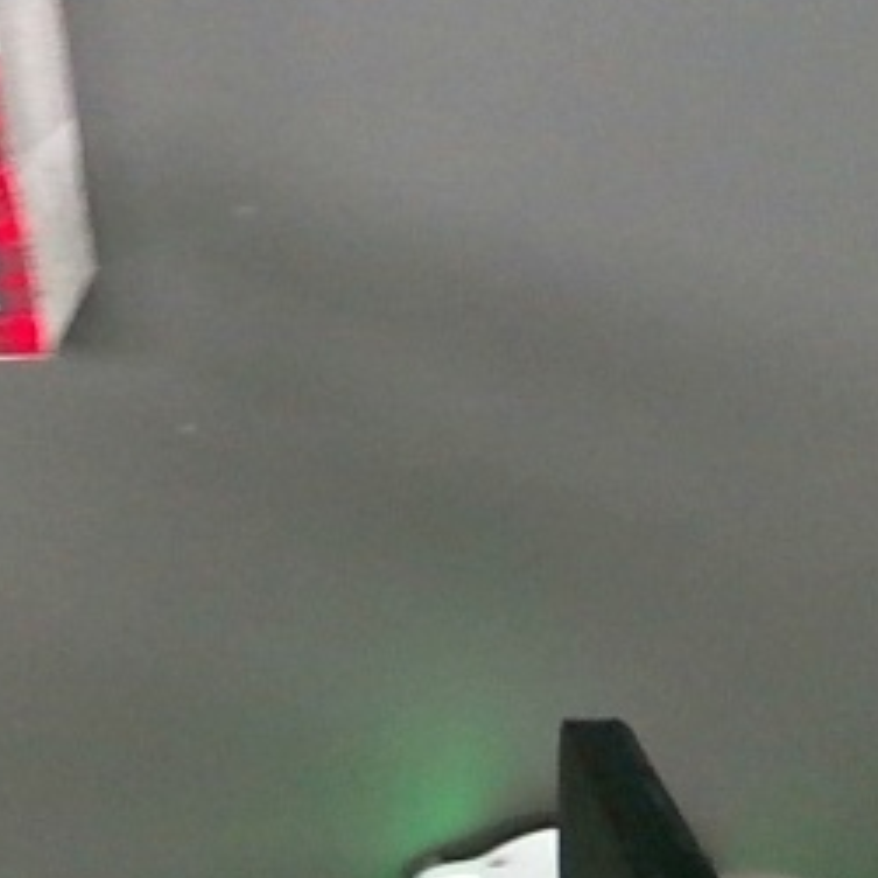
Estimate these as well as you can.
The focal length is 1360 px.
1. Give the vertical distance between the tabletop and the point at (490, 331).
0.0 cm
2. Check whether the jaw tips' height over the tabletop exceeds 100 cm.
No
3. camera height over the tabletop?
57.3 cm
